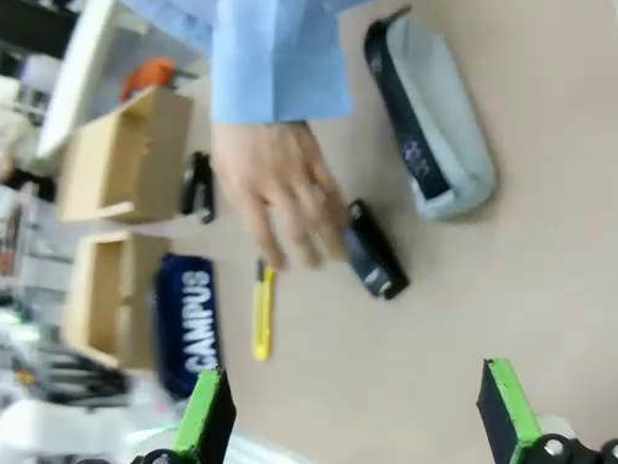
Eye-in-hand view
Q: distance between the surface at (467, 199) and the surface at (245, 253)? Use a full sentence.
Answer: The vector from the surface at (467, 199) to the surface at (245, 253) has a length of 35 centimetres.
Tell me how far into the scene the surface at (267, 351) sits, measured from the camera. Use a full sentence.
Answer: The distance from the camera to the surface at (267, 351) is 56 centimetres.
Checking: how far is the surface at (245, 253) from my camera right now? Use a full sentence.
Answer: The surface at (245, 253) appears at a camera distance of 63 centimetres.
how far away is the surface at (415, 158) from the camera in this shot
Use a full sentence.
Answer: The depth at the surface at (415, 158) is 36 centimetres.
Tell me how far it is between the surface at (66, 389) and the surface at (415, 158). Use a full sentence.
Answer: The real-world distance between the surface at (66, 389) and the surface at (415, 158) is approximately 260 centimetres.
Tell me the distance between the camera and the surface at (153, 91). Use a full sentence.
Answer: The surface at (153, 91) is at a depth of 78 centimetres.
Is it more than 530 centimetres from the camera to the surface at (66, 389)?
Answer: No
